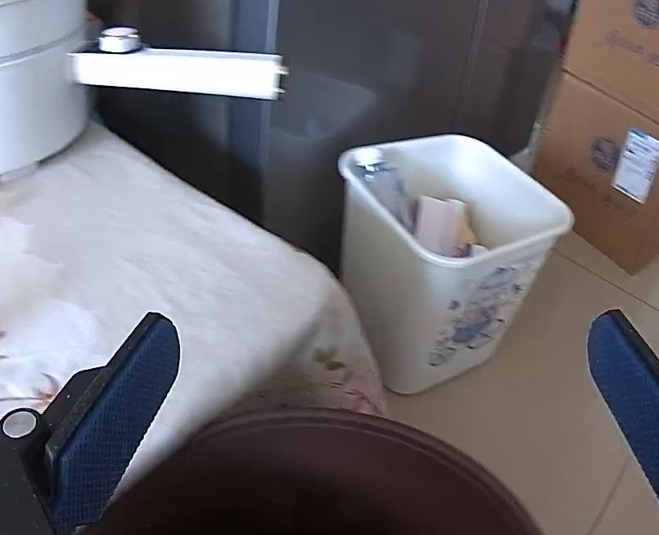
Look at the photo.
(1) Depth order question: does pixel (422, 423) come after pixel (42, 137) going away from the camera?
Solution: yes
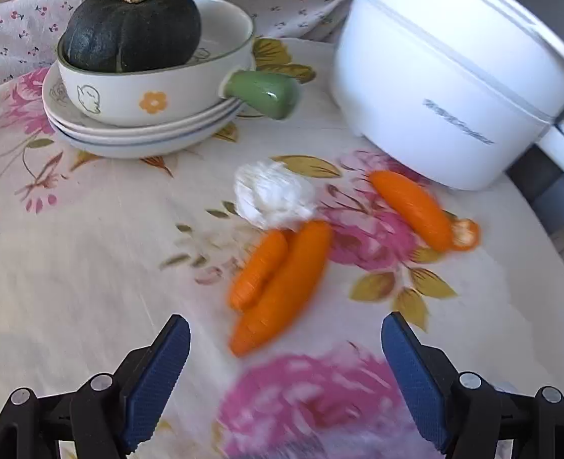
(2) Depth order question: does pixel (528, 374) come after pixel (336, 421) going away from the camera?
Solution: yes
